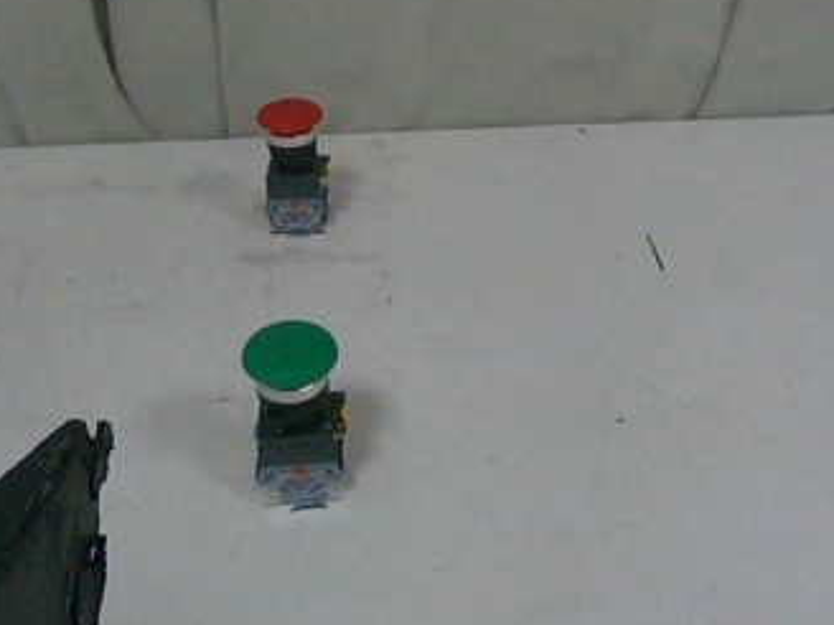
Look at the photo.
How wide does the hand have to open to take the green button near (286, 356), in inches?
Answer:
I'd say 1.4 inches.
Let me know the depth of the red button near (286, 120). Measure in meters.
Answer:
Roughly 0.577 meters.
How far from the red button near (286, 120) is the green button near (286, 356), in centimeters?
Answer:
Around 21.2 centimeters.
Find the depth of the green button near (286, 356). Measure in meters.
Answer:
Depth: 0.394 meters.
